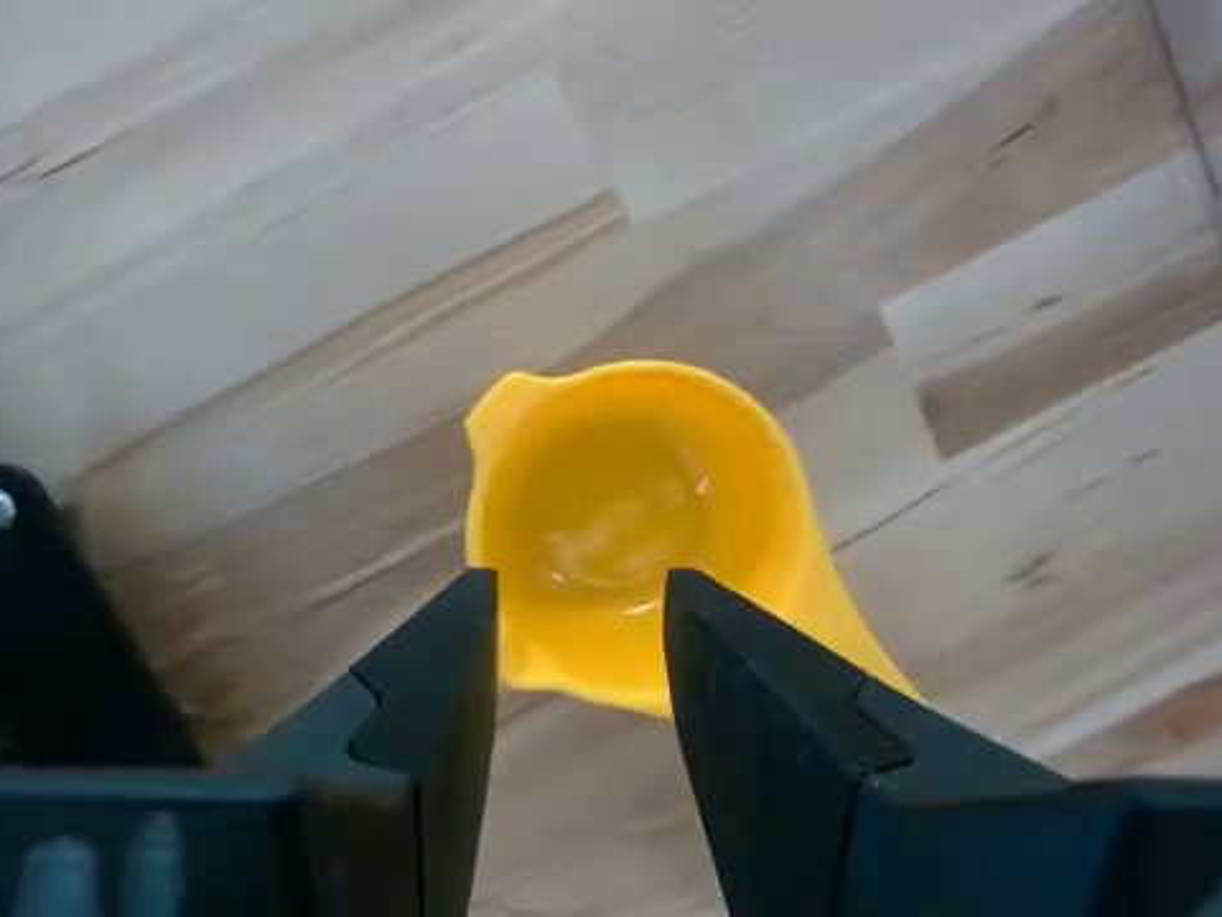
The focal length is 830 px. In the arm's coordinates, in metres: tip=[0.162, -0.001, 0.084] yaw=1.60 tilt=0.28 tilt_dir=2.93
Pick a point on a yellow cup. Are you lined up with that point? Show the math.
Yellow cup: pixel (640, 480)
Spot straight below the gripper: (536, 515)
Offset right in the picture ≈ 0.026 m
Offset up in the picture ≈ 0.008 m
Picture right, in the arm's axes = (cos(yaw), sin(yaw)) = (cos(1.60), sin(1.60)) = (-0.029, 1.000)
Picture up, in the arm's axes = (-sin(yaw), cos(yaw)) = (-1.000, -0.029)
Move = offset right · picture right + offset up · picture up = 0.026 · (-0.029, 1.000) + 0.008 · (-1.000, -0.029) = (-0.009, 0.026) m
Goal = tip + move = (0.162, -0.001) + (-0.009, 0.026) = (0.153, 0.025) m
Distance to move = √((-0.009)² + 0.026²) = 0.028 m
Lined up (within 0.02 m)? 0.028 ≥ 0.02, so no
